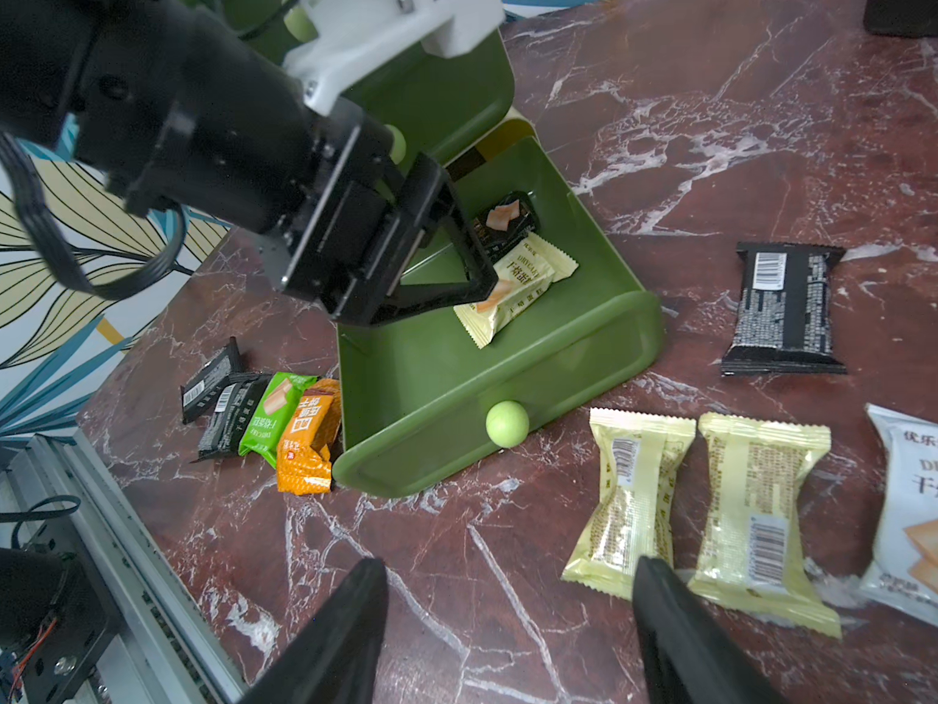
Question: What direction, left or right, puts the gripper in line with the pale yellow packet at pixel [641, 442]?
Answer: right

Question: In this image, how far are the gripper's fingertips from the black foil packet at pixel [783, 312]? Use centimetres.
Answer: 20.6

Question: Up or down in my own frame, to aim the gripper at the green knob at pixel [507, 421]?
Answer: down

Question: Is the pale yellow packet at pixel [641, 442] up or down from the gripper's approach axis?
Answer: down

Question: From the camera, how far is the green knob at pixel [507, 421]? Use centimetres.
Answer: 22.2

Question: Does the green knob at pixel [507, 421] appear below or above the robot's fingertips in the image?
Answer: above

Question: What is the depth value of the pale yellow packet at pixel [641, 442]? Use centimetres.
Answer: 21.2

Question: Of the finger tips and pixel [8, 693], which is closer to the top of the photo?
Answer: the finger tips

